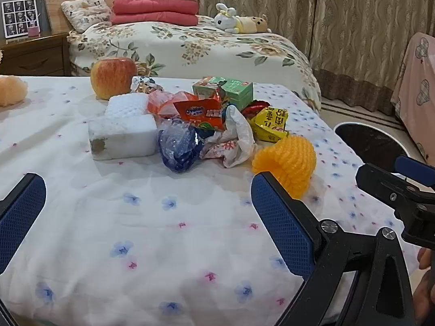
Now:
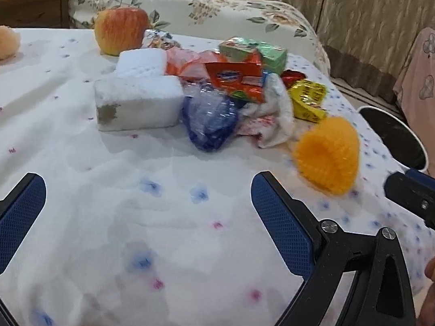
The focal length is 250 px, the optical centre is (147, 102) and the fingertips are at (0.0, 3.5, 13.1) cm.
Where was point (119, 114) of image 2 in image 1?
[107, 146]
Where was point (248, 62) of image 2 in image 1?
[211, 98]
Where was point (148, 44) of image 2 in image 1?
[135, 89]
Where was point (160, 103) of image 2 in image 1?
[138, 136]
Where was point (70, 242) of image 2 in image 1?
[66, 239]
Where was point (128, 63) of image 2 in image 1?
[116, 106]
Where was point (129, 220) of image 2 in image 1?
[113, 222]
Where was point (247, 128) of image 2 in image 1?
[213, 152]
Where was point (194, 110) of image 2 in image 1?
[165, 140]
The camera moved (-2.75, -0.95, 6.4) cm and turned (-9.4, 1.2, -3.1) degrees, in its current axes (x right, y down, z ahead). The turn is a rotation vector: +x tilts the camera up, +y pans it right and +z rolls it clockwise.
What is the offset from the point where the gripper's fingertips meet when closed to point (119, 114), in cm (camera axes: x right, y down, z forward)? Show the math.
Same point in image 1: (107, 146)
Lens distortion: small
Without the rotation = (107, 146) rotated by (9.4, -1.2, 3.1) degrees = (101, 102)
Shift in x = 101 − 119 = -18 px
Pixels from centre = 101 − 147 = -46 px
Depth = (focal length × move right − pixels from centre × move ahead) ÷ shift = (250 × (-2.75) − (-46) × 6.4) ÷ (-18) = (-687.5 − (-294.4)) ÷ (-18) = -393.1 ÷ (-18) = 21.8 cm
Right of the camera = (x − centre x) × depth ÷ focal length = (119 − 147) × 21.8 ÷ 250 = -2.4 cm
Down from the camera = (y − centre y) × depth ÷ focal length = (114 − 102) × 21.8 ÷ 250 = 1.0 cm
From the fingertips = (right, down, depth) − fingertips = (-2.4, 1.0, 21.8) − (0.0, 3.5, 13.1) = (-2.4, -2.5, 8.7) cm
Between the fingers? no
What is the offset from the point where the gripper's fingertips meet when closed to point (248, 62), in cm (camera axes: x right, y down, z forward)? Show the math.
Same point in image 1: (211, 98)
Lens distortion: too large to triangulate
Depth ≈ 22.6 cm
Right of the camera ≈ 9.8 cm
Down from the camera ≈ -3.9 cm
From the fingertips = (right, down, depth) − fingertips = (9.8, -3.9, 22.6) − (0.0, 3.5, 13.1) = (9.8, -7.4, 9.5) cm
Between the fingers? no
